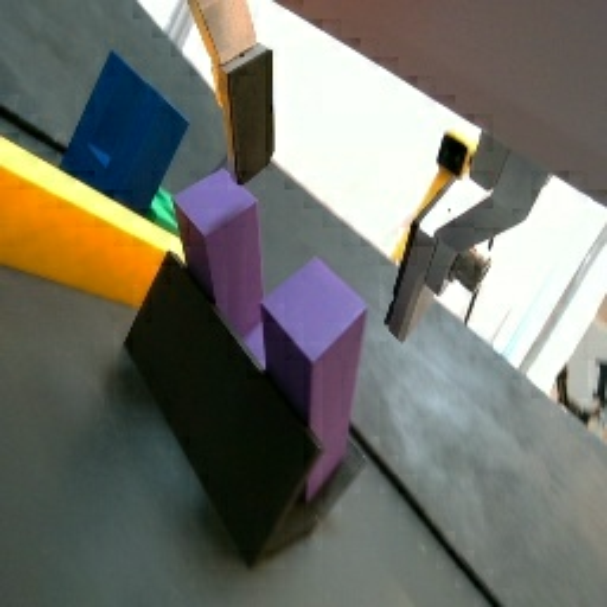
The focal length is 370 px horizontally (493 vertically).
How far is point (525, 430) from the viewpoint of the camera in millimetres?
385

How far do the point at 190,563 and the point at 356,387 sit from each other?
0.290 metres

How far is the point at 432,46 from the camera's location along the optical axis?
0.067m

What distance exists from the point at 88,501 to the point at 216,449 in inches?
2.22

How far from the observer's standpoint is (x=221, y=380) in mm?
174

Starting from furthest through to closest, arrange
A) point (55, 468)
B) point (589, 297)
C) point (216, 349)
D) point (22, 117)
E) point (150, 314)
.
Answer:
point (589, 297) → point (22, 117) → point (150, 314) → point (216, 349) → point (55, 468)

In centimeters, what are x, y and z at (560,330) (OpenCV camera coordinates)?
(34.1, 2.4, 47.4)

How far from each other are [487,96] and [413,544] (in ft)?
0.922

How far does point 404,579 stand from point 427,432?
0.531ft

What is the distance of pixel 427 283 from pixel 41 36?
0.456 meters

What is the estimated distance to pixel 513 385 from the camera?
1.361 ft

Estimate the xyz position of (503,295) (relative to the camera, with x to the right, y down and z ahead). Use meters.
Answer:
(0.289, -0.011, 0.513)

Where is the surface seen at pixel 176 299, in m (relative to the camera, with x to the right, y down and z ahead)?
(-0.063, -0.002, 0.196)

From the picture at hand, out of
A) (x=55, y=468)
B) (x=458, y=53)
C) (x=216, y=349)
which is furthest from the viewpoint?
(x=216, y=349)

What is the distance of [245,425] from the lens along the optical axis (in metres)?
0.164

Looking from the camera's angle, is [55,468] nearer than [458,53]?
No

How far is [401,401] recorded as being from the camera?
39.6cm

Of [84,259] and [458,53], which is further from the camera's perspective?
[84,259]

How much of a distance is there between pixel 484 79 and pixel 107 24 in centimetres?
52.1

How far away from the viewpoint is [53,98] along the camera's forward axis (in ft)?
1.267

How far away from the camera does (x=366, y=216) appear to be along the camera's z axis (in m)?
0.655

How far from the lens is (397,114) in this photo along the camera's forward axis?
0.650m

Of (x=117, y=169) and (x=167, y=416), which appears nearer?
(x=167, y=416)
